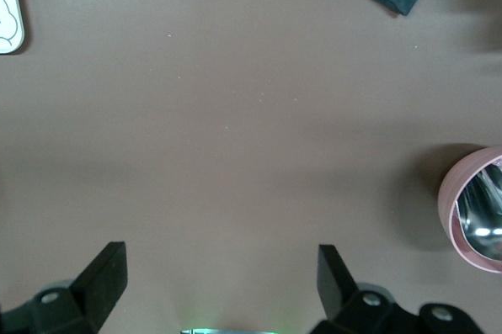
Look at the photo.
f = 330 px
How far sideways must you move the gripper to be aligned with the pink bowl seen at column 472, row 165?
Right by 332 millimeters
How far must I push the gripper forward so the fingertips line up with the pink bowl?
Around 289 millimeters
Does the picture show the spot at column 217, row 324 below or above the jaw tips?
Below
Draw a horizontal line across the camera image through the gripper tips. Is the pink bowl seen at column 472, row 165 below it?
No
